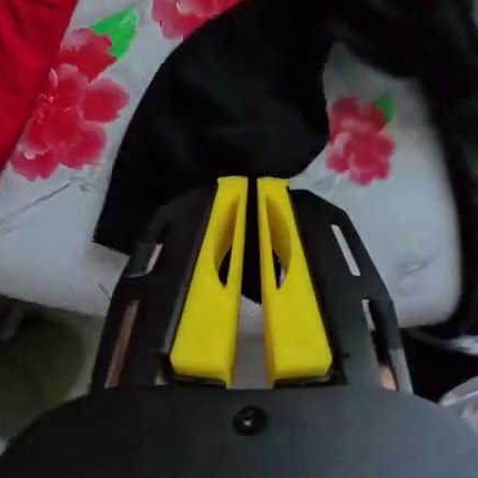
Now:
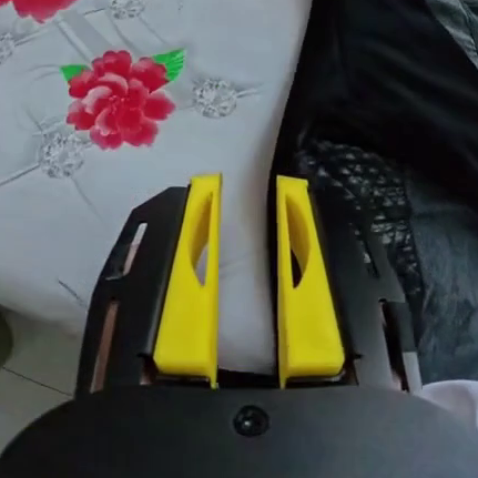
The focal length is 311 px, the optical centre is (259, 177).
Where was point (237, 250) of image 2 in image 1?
[438, 232]
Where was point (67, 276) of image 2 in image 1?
hidden
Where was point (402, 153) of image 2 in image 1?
out of view
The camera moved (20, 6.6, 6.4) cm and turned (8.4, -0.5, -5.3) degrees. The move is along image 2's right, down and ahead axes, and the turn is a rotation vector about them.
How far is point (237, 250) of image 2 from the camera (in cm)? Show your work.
Match in image 1: (438, 232)
Lens distortion: too large to triangulate
Depth ≈ 21.8 cm
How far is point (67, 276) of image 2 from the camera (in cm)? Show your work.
Match in image 1: hidden, so can't triangulate
Depth ≈ 18.8 cm
